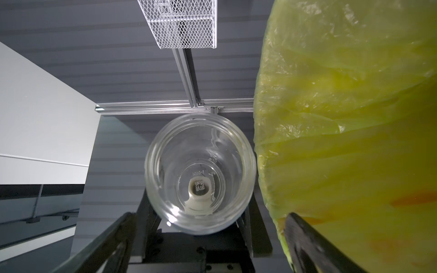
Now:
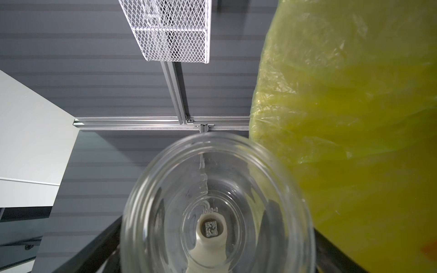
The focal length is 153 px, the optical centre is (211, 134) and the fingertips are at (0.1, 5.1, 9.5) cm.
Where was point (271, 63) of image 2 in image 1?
[272, 47]
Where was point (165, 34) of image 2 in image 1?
[176, 24]
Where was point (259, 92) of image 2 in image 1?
[262, 74]
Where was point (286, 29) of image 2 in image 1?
[284, 16]
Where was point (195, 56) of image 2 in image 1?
[204, 42]
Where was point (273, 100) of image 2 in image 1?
[274, 81]
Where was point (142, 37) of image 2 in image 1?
[156, 28]
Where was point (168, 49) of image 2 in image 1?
[179, 37]
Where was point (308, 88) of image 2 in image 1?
[306, 69]
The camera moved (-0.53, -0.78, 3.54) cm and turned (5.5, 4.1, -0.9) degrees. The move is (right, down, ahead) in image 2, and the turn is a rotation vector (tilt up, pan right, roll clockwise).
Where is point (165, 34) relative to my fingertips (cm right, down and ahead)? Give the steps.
Same point in image 1: (176, 24)
Lens distortion: small
Corrected for the turn = (176, 24) rotated by (-5.5, -4.1, 0.9) degrees = (168, 43)
Shift in y = 43 - 34 = 9 px, too small to triangulate
Depth by eye ≈ 21.1 cm
Right of the camera ≈ -6.3 cm
Down from the camera ≈ -12.8 cm
Offset = (right, down, depth) - fingertips = (-6.3, -12.8, 21.1) - (0.1, 5.1, 9.5) = (-6.4, -17.9, 11.6) cm
Would closing now pinch that exact spot? no
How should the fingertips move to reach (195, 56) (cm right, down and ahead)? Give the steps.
Same point in image 1: (204, 42)
Lens distortion: small
Corrected for the turn = (204, 42) rotated by (-5.5, -4.1, 0.9) degrees = (195, 60)
Shift in y = 60 - 56 = 4 px, too small to triangulate
Depth by eye ≈ 24.4 cm
Right of the camera ≈ -2.5 cm
Down from the camera ≈ -11.5 cm
Offset = (right, down, depth) - fingertips = (-2.5, -11.5, 24.4) - (0.1, 5.1, 9.5) = (-2.6, -16.6, 14.9) cm
Would closing now pinch that exact spot? no
